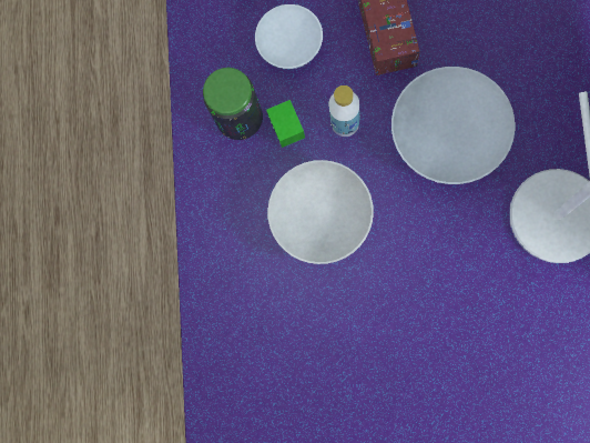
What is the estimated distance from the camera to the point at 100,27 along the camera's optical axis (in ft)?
7.85

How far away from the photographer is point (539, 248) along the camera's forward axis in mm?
1379

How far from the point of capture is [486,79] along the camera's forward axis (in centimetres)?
140.0

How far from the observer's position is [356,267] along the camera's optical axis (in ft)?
4.62

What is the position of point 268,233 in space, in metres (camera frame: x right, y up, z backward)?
(-0.044, -0.020, -1.431)

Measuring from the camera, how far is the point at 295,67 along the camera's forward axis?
1447 millimetres

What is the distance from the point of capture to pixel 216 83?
133.2 cm

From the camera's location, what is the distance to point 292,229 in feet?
4.66

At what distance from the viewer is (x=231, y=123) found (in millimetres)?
1366

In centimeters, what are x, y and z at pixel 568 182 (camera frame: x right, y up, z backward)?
(44.7, 6.4, -139.5)

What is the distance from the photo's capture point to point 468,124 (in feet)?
4.71
